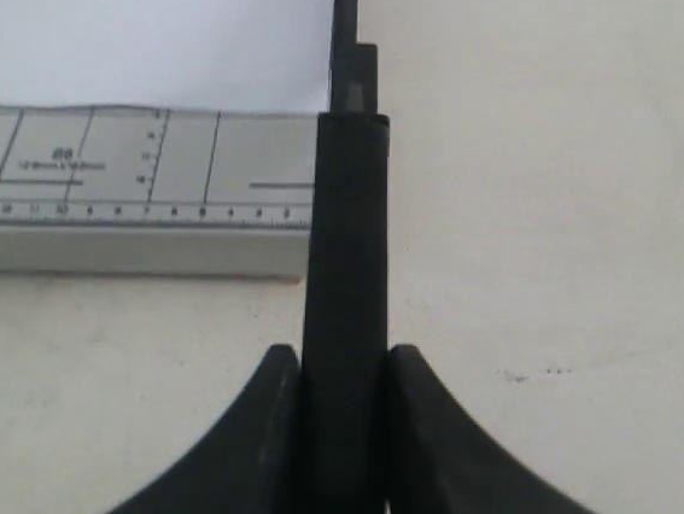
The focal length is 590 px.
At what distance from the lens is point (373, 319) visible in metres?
0.109

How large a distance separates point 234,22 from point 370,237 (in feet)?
0.599

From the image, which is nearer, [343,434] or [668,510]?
[343,434]

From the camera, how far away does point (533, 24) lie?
30.7 cm

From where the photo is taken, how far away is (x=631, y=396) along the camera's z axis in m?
0.219

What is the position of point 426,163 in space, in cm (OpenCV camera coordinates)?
(3.8, -4.3, 26.8)

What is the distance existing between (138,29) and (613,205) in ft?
0.719

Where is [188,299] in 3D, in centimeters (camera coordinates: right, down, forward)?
(-6.1, 1.7, 24.0)

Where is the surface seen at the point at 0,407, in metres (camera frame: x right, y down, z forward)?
(-0.125, 0.055, 0.223)

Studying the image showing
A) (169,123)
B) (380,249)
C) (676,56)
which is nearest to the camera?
(380,249)

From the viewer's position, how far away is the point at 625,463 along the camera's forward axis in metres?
0.209

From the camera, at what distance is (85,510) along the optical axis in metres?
0.206

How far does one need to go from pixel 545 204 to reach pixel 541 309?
0.049 m

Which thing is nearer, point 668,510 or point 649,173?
point 668,510

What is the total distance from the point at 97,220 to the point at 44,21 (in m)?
0.111

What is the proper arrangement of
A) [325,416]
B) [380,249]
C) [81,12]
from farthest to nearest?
[81,12] → [380,249] → [325,416]

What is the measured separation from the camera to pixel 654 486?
0.205 meters

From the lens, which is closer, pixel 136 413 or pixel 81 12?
pixel 136 413

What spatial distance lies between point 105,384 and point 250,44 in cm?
14.9

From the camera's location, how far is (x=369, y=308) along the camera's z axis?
0.109 meters

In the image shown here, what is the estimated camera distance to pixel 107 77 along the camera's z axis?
0.801ft

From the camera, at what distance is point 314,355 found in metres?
0.106

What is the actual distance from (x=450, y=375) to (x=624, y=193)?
0.114 metres
